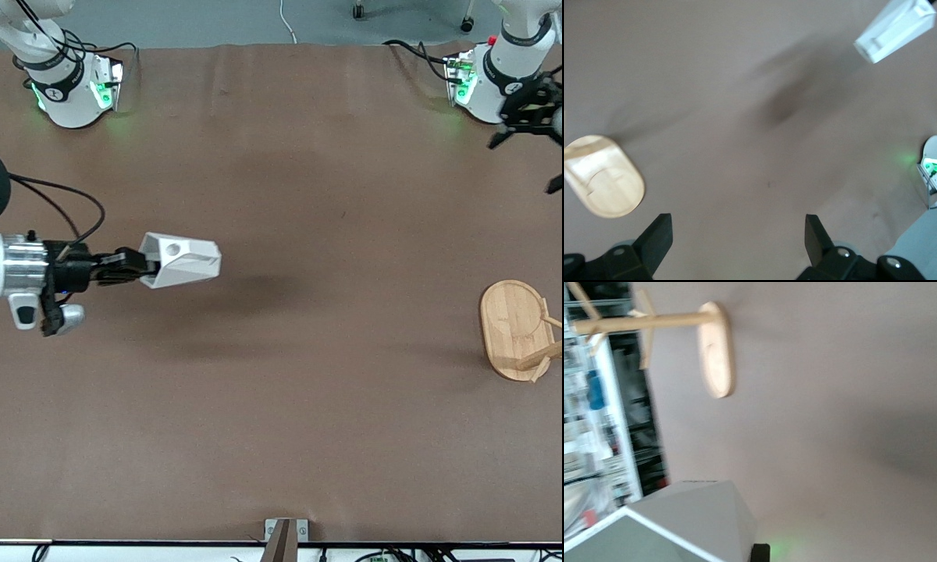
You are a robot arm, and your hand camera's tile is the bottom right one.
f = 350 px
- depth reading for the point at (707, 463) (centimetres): 109.0
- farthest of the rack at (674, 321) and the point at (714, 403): point at (714, 403)
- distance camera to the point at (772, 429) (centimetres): 70.0
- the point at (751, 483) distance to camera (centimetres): 84.4
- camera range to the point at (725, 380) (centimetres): 82.2
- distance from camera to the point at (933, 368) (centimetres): 36.7
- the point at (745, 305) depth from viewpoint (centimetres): 68.8
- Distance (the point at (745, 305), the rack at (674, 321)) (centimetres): 17.5
